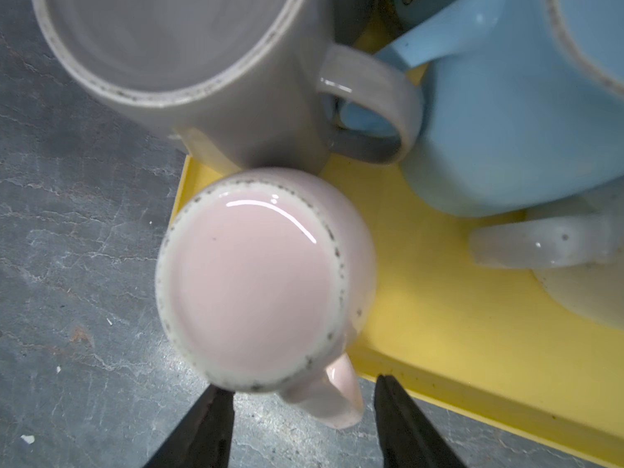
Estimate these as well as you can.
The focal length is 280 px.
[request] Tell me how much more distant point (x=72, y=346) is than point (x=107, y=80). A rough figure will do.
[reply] around 13 cm
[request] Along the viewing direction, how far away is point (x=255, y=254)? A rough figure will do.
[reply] around 7 cm
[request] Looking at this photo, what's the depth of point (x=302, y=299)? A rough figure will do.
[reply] around 7 cm
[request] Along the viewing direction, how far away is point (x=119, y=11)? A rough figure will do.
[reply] around 7 cm
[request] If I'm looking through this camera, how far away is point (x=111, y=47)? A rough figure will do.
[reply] around 7 cm
